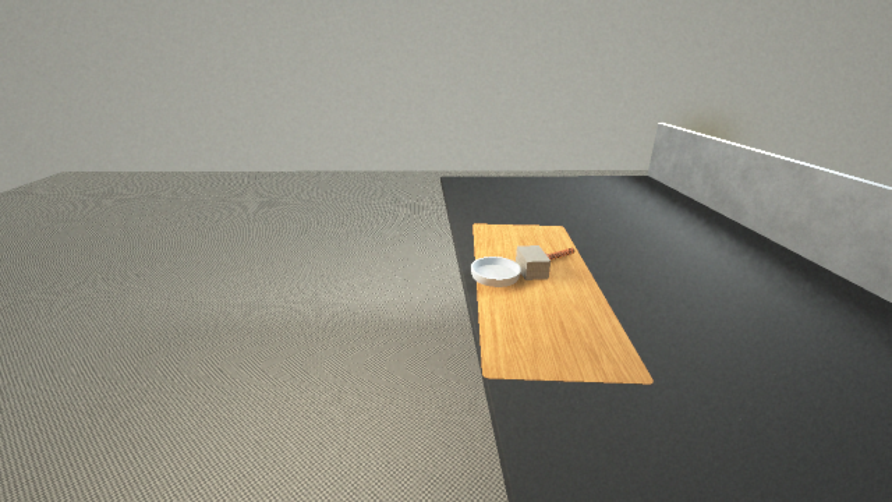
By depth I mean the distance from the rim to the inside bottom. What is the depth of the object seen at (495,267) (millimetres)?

approx. 18 millimeters

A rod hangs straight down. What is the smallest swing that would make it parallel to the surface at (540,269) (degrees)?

approx. 0 deg

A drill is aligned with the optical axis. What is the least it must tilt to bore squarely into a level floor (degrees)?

approx. 65 deg

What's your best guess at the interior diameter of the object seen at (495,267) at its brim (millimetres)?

approx. 106 millimeters

